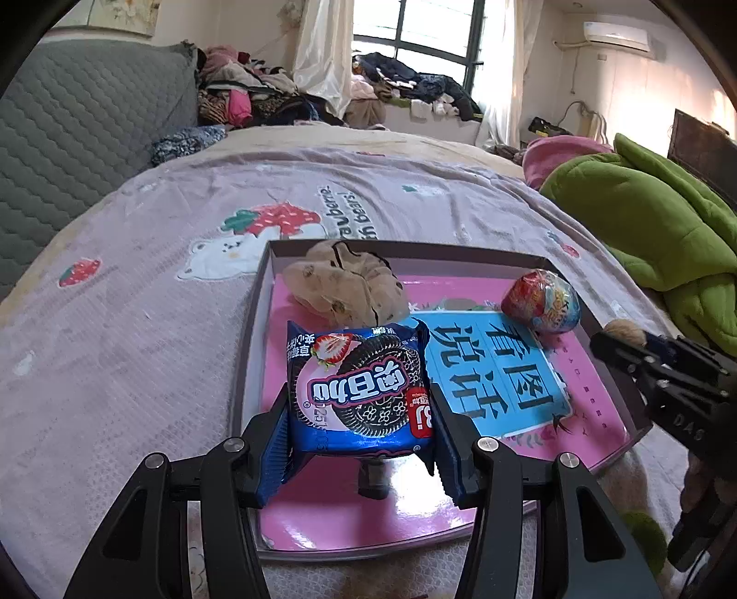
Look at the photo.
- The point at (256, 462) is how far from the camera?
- 71 millimeters.
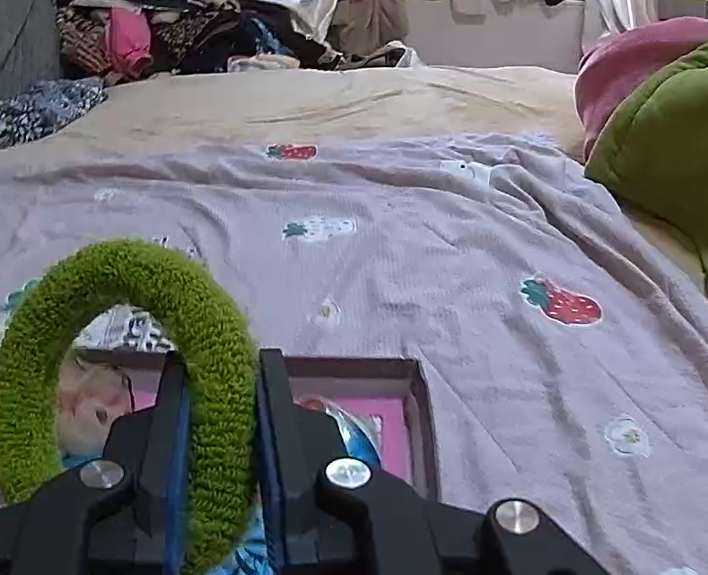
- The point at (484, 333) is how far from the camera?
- 432 millimeters.
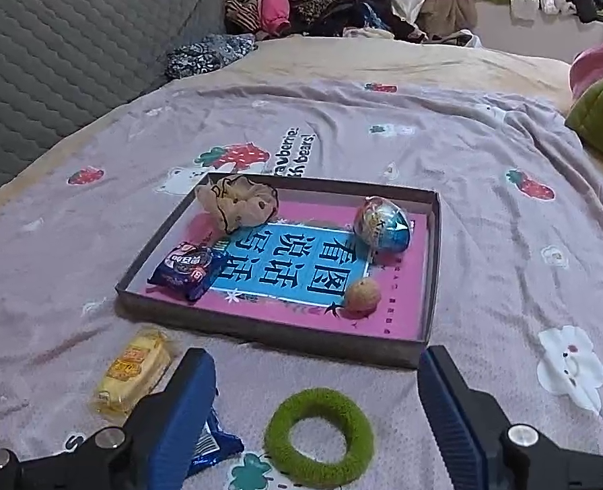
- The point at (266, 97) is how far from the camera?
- 870 millimeters.
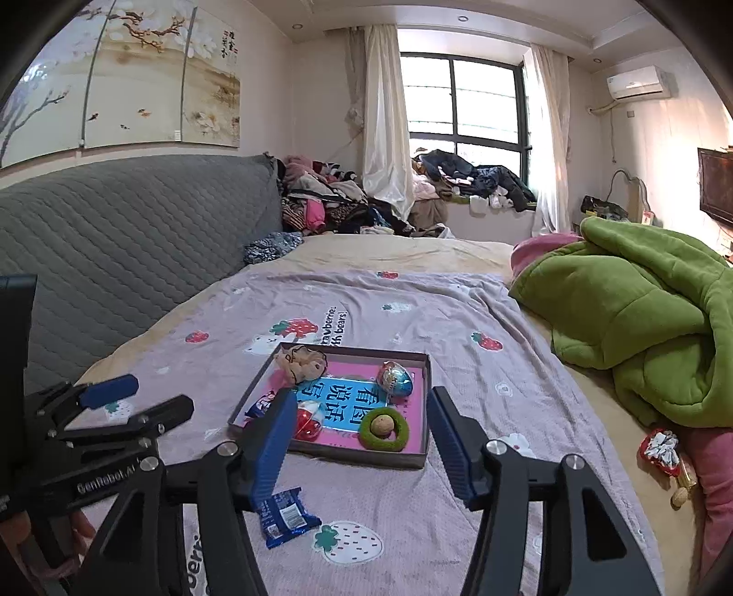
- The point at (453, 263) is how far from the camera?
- 1142 millimeters.
